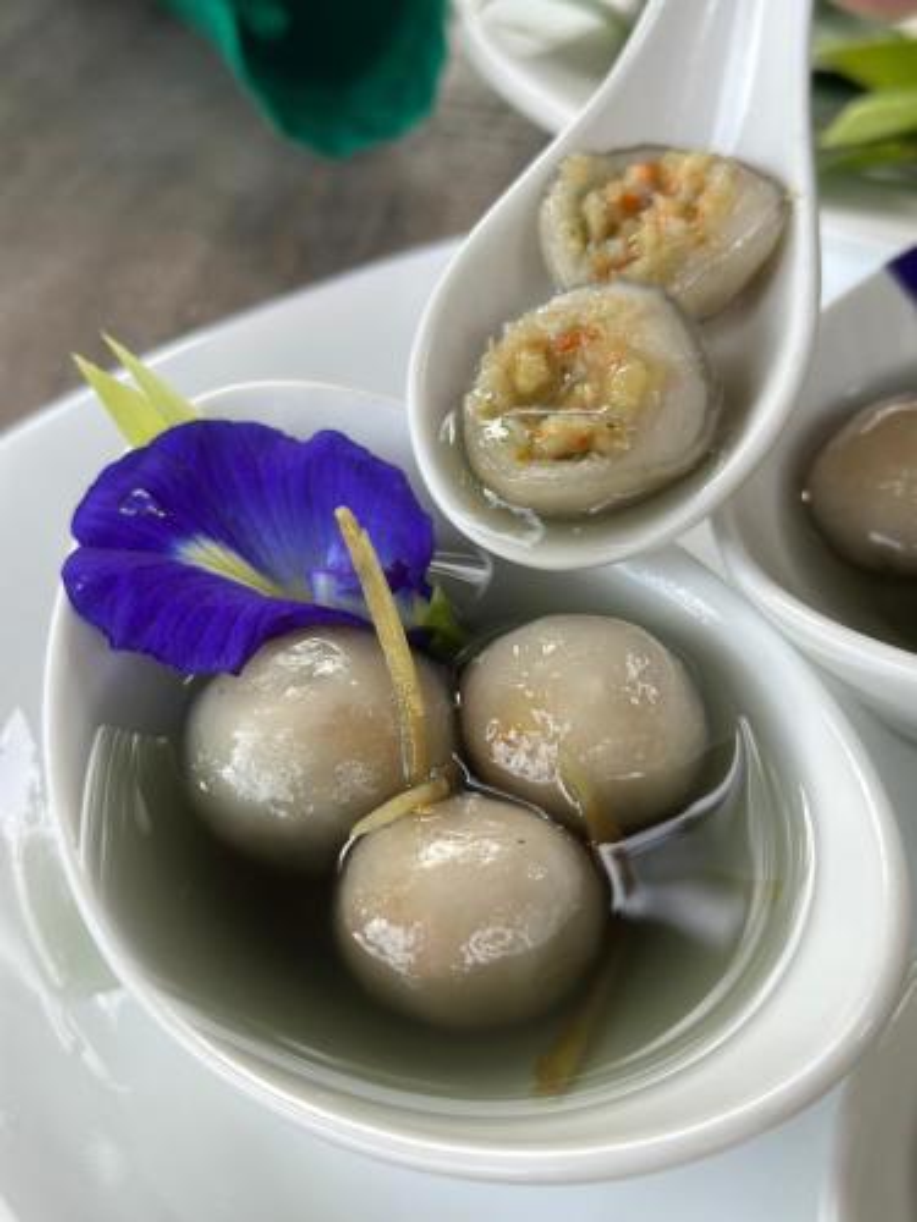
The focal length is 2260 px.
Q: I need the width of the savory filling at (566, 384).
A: I'd put it at 2.2 cm.
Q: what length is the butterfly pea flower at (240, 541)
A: 4.2 cm end to end.
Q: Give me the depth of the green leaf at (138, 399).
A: The depth is 26.3 cm.
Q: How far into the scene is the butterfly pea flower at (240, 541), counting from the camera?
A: Roughly 26.0 cm from the viewpoint.
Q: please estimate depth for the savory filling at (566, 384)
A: The camera is 26.0 cm from the savory filling at (566, 384).
